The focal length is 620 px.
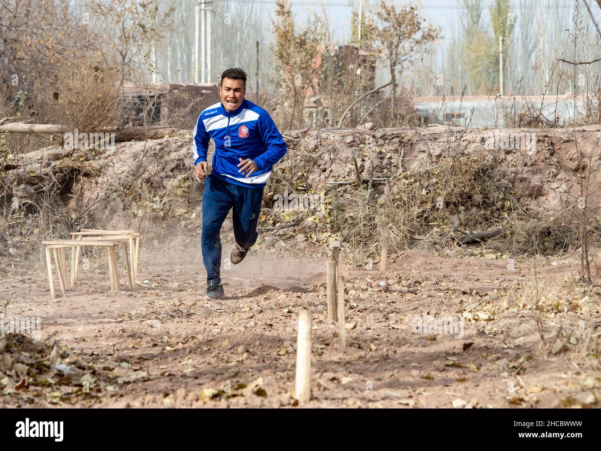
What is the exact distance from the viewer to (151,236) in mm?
9150

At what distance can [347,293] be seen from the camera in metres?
6.04

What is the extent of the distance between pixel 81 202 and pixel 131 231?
3.55 m

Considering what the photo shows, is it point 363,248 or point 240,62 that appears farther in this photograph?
point 240,62

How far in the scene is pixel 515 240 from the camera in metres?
8.47

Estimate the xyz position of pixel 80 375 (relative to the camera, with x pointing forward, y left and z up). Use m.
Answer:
(3.75, 1.34, -0.92)

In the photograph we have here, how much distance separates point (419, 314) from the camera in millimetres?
5237

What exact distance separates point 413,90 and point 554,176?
5854 millimetres

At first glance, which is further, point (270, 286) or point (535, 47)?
point (535, 47)

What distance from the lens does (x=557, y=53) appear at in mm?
27734

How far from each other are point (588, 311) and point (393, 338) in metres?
1.64

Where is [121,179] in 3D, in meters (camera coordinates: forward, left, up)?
(9.77, 2.84, 0.73)

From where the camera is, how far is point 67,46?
56.6ft

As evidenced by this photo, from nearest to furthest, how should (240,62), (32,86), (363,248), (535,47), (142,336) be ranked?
(142,336)
(363,248)
(32,86)
(535,47)
(240,62)

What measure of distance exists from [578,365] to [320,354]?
62.0 inches

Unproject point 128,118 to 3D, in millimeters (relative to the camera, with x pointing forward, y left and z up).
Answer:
(12733, 3559, 2219)

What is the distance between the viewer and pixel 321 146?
10.1m

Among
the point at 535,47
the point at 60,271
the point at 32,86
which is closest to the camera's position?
the point at 60,271

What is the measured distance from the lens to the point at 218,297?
5.87m

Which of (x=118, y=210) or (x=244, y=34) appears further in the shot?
(x=244, y=34)

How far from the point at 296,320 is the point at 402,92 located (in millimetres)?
8770

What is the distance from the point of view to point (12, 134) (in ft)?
35.4

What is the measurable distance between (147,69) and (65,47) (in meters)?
7.48
